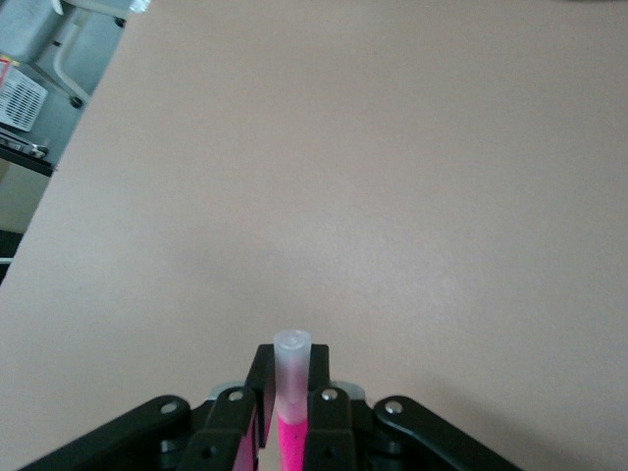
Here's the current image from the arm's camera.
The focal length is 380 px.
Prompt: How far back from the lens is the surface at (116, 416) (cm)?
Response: 43.0 centimeters

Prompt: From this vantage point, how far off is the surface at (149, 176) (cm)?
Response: 51.2 centimeters

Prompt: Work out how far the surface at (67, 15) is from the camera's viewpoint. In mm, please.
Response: 1685 millimeters

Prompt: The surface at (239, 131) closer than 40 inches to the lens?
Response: Yes

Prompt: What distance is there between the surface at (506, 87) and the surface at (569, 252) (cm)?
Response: 15.5 centimeters

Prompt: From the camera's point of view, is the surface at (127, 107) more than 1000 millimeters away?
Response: No

